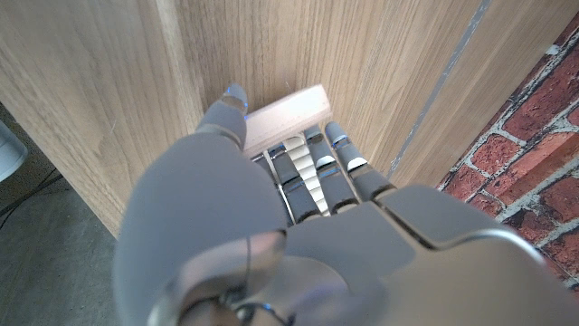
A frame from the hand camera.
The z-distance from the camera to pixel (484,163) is 0.49m.
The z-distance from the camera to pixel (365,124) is 0.29m.
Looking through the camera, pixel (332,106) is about 0.25m away.
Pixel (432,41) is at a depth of 0.25m.
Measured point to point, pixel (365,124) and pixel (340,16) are 0.14m apart.
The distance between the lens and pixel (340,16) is 0.18m.
